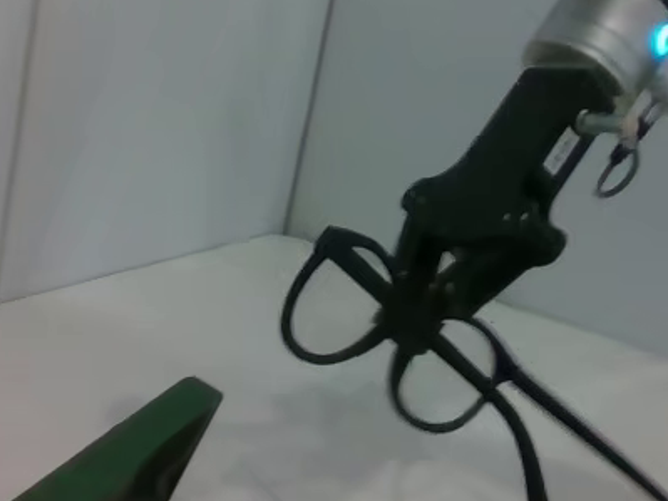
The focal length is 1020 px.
The distance from the camera to point column 25, row 94 is 23.9 inches.
Going straight from point column 529, row 290 to point column 59, row 268 covers 16.2 inches.
Point column 310, row 294 is at a depth of 32.0 inches.
The depth of point column 59, row 268 is 27.3 inches.
Of the pair point column 64, row 128 and point column 529, row 290, the one farther out is point column 529, row 290.
Looking through the camera, point column 590, row 386 is about 28.9 inches away.
The distance between the lens and point column 179, row 20 is 28.5 inches.
